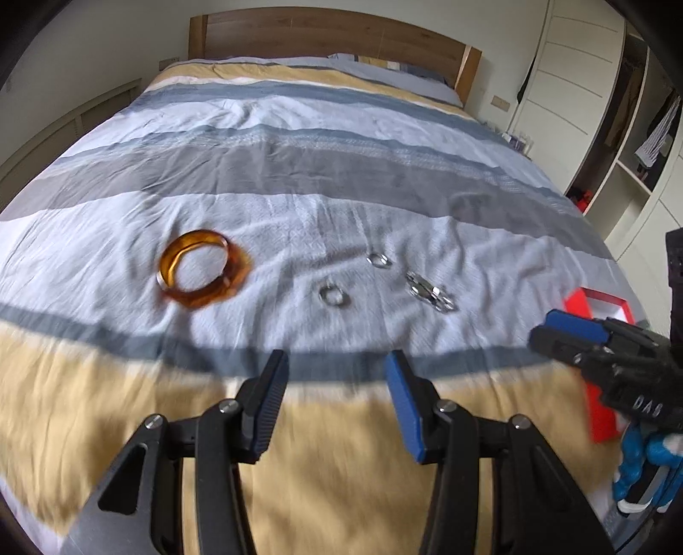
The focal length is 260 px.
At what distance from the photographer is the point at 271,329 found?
0.178m

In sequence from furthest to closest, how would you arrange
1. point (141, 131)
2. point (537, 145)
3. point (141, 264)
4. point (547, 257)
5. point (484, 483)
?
point (537, 145)
point (141, 131)
point (547, 257)
point (141, 264)
point (484, 483)

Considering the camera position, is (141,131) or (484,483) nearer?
(484,483)

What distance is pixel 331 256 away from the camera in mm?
233

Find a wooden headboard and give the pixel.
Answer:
(333,38)

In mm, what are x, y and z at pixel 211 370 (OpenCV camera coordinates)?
(-85, 55, 154)

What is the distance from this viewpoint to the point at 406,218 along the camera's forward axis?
0.970 feet

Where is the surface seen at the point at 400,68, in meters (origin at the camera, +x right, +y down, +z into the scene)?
(0.363, -1.277, 1.104)

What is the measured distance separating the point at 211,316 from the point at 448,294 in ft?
0.686

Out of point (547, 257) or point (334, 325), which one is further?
point (547, 257)

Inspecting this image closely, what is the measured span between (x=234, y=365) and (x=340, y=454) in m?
0.088

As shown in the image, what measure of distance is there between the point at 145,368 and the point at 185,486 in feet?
0.270

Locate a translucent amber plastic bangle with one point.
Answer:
(200, 268)

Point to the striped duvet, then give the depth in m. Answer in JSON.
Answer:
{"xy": [298, 170], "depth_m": 0.319}

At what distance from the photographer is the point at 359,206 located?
287 millimetres

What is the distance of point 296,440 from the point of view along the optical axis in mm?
136

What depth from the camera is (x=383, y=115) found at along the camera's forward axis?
0.610 metres

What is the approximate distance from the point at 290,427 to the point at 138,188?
336mm

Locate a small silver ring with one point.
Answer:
(334, 295)

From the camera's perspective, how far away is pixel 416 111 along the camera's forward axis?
763mm

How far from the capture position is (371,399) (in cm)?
16.3
